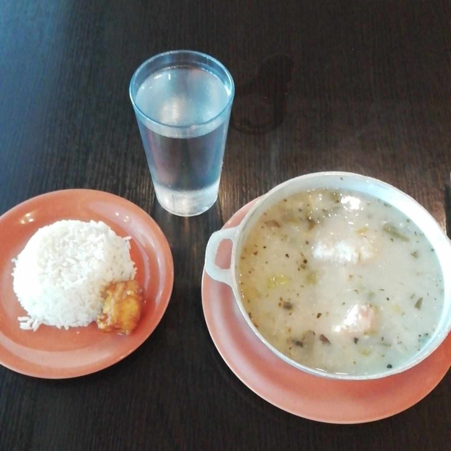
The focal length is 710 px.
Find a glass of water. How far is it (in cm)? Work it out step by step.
Position in the image: (183, 125)
Endpoints: (179, 51), (189, 215)
Size in pixels = sqrt((189 - 179)**2 + (215 - 51)**2) = 164 px
Actual size ~ 14.8 cm
Distance = focal length * actual size / size in pixels = 710 * 14.8 / 164 = 64.1 cm
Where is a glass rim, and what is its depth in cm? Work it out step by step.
Position in the image: (187, 53)
Endpoints: (128, 90), (234, 85)
Size in pixels = sqrt((234 - 128)**2 + (90 - 85)**2) = 106 px
Actual size ~ 9.2 cm
Distance = focal length * actual size / size in pixels = 710 * 9.2 / 106 = 61.6 cm
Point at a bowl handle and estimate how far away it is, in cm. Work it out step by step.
Position in the image: (213, 252)
Endpoints: (216, 280), (222, 228)
Size in pixels = sqrt((222 - 216)**2 + (280 - 228)**2) = 52 px
Actual size ~ 4.2 cm
Distance = focal length * actual size / size in pixels = 710 * 4.2 / 52 = 57.3 cm
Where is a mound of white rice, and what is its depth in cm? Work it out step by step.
Position in the image: (69, 272)
Endpoints: (18, 317), (129, 237)
Size in pixels = sqrt((129 - 18)**2 + (317 - 237)**2) = 137 px
Actual size ~ 12.0 cm
Distance = focal length * actual size / size in pixels = 710 * 12.0 / 137 = 62.2 cm
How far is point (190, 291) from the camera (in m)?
0.634
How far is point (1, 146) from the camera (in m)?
0.720
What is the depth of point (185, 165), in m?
0.633
